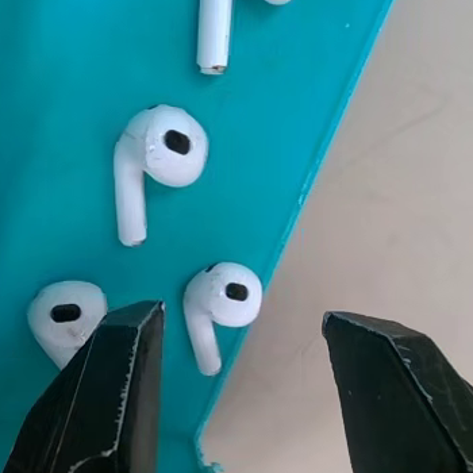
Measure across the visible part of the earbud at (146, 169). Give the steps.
Physical size ≈ 2.5 cm
Endpoints: (116, 205), (191, 118)
Size in the image = √((191 - 116)² + (205 - 118)²) = 115 px
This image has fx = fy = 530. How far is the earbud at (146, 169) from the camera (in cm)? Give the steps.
Depth = focal length · physical size / size in the image = 530 · 2.5 / 115 = 11.5 cm
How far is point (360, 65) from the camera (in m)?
0.12
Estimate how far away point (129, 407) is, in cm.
6.7
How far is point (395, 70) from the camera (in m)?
0.13
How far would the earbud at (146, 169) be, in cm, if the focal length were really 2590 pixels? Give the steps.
Depth = focal length · physical size / size in the image = 2590 · 2.5 / 115 = 56.3 cm
